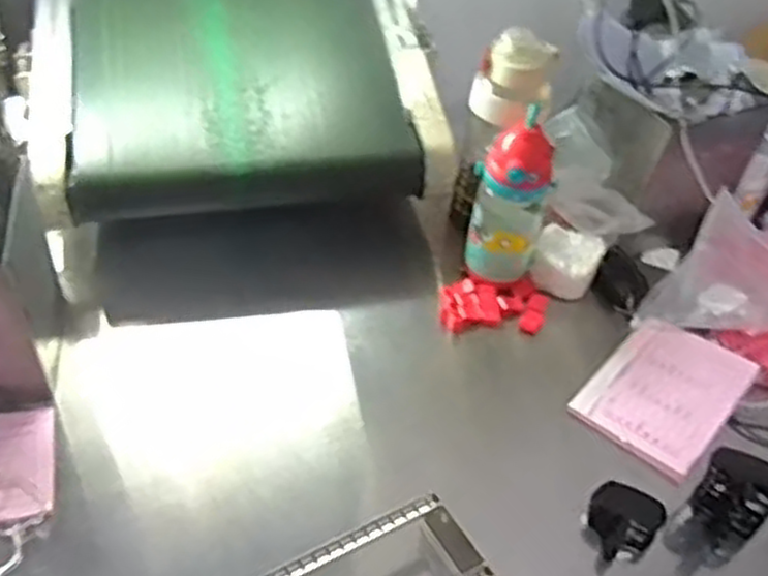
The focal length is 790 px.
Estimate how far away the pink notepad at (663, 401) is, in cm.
83.6
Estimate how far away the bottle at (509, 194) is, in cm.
89.3
